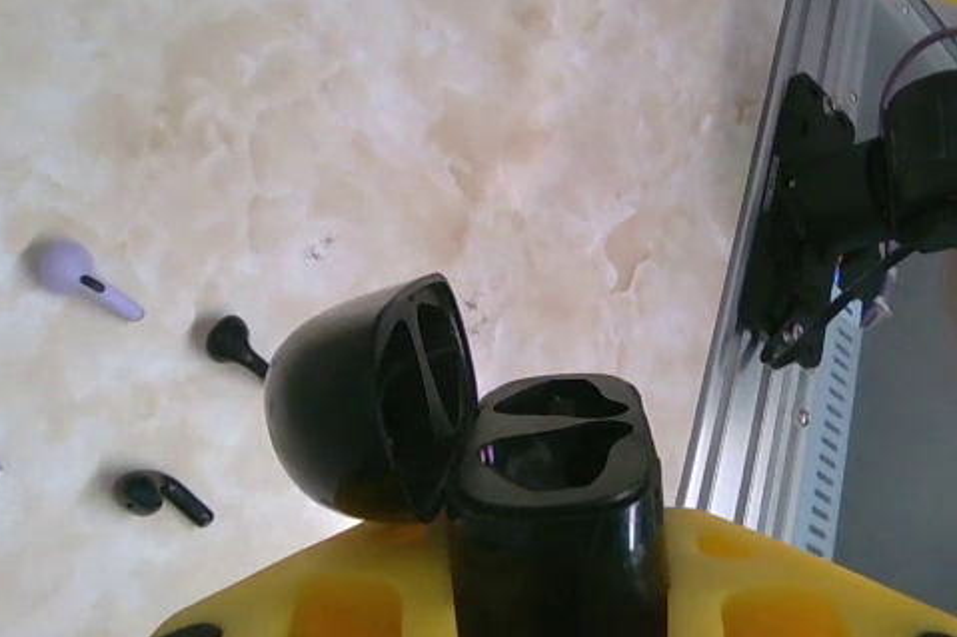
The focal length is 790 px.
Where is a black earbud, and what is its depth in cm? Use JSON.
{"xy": [142, 492], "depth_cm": 23.9}
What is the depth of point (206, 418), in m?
0.265
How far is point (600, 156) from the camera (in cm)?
40.9
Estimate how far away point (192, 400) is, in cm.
26.3
